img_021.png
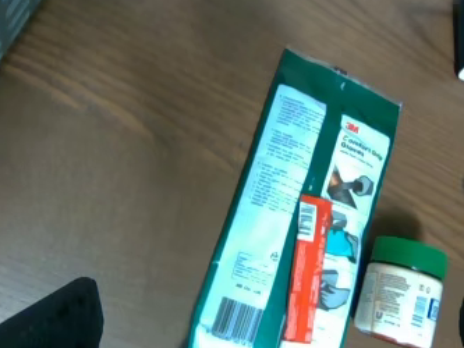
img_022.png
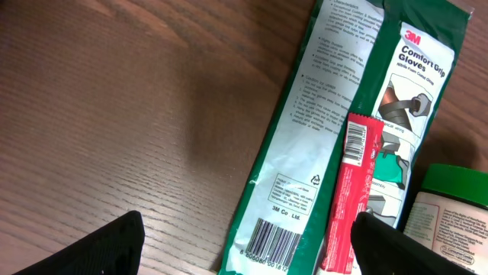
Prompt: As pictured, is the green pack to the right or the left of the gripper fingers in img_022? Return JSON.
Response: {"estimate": "right"}

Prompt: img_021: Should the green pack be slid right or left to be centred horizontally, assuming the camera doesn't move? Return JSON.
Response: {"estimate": "left"}

